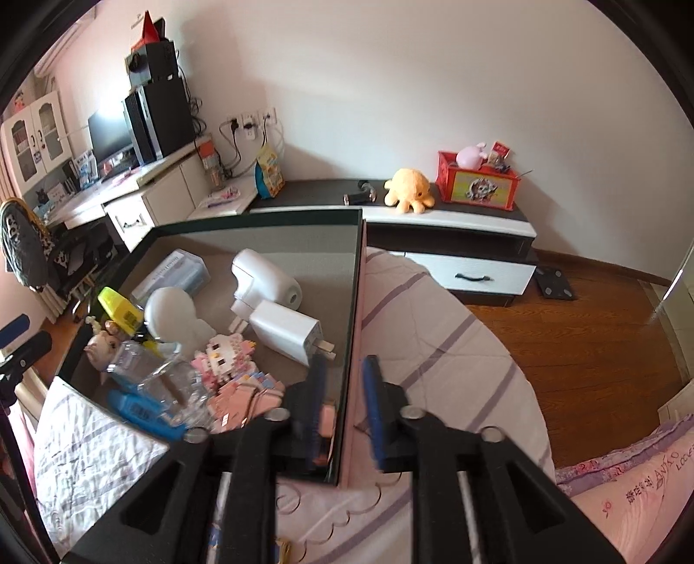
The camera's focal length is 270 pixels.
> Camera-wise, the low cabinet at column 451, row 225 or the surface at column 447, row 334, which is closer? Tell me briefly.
Going with the surface at column 447, row 334.
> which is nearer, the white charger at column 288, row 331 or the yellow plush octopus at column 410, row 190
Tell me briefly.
It's the white charger.
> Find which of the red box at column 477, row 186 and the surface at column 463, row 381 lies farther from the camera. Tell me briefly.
I think the red box at column 477, row 186.
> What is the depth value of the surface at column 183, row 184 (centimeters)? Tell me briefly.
It's roughly 95.4 cm from the lens.
